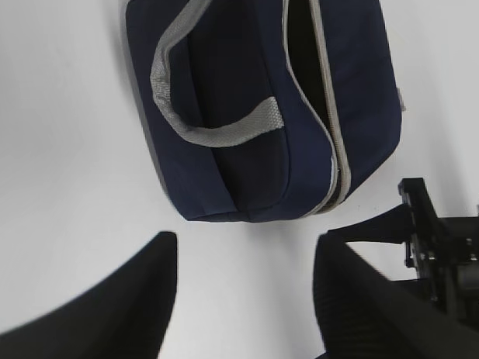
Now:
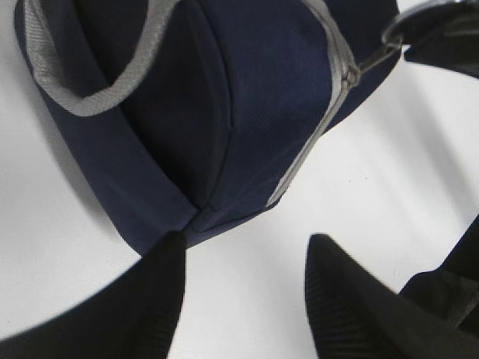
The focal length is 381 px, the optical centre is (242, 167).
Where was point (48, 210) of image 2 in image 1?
[105, 146]
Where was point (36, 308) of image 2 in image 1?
[75, 217]
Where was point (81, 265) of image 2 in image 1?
[117, 196]
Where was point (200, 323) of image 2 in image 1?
[196, 277]
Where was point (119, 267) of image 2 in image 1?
[145, 207]
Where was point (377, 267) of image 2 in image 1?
hidden
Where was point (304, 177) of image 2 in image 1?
hidden
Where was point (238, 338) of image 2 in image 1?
[224, 301]
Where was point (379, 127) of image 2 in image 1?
[400, 165]
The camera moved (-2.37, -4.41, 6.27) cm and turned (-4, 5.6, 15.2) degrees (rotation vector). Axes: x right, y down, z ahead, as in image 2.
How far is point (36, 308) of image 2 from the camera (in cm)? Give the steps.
In image 1: (75, 217)
Lens distortion: small
With the camera's turn undone = (75, 217) rotated by (4, -5.6, -15.2) degrees = (48, 241)
Shift in y = 241 − 308 = -67 px
Pixels from centre = 241 − 167 = 74 px
Depth = (focal length × move down − pixels from centre × move ahead) / shift = (381 × (-4.41) − 74 × 6.27) / (-67) = (-1680.21 − 463.98) / (-67) = -2144.19 / (-67) = 32.0 cm
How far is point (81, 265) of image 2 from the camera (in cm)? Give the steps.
In image 1: (117, 196)
Lens distortion: small
With the camera's turn undone = (117, 196) rotated by (4, -5.6, -15.2) degrees = (85, 208)
Shift in y = 208 − 265 = -57 px
Pixels from centre = 208 − 167 = 41 px
Depth = (focal length × move down − pixels from centre × move ahead) / shift = (381 × (-4.41) − 41 × 6.27) / (-57) = (-1680.21 − 257.07) / (-57) = -1937.28 / (-57) = 34.0 cm
